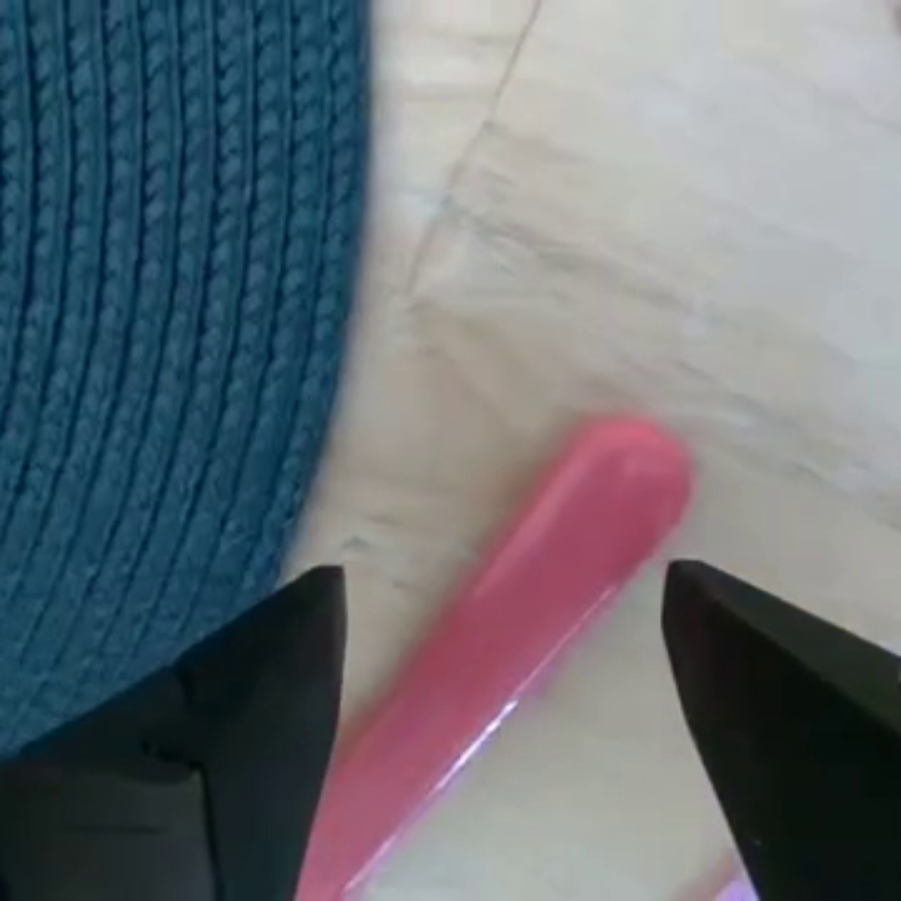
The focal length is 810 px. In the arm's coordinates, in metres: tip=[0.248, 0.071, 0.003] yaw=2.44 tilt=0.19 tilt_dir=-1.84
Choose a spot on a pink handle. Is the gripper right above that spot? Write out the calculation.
Pink handle: pixel (601, 514)
Going straight down, the gripper lands at: (501, 563)
Offset right in the picture ≈ 0.014 m
Offset up in the picture ≈ 0.008 m
Picture right, in the arm's axes = (cos(yaw), sin(yaw)) = (cos(2.44), sin(2.44)) = (-0.764, 0.645)
Picture up, in the arm's axes = (-sin(yaw), cos(yaw)) = (-0.645, -0.764)
Move = offset right × picture right + offset up × picture up = 0.014 × (-0.764, 0.645) + 0.008 × (-0.645, -0.764) = (-0.016, 0.003) m
Goal = tip + move = (0.248, 0.071) + (-0.016, 0.003) = (0.232, 0.074) m
Length of the move = √((-0.016)² + 0.003²) = 0.016 m
Lined up (within 0.02 m)? 0.016 < 0.02, so yes
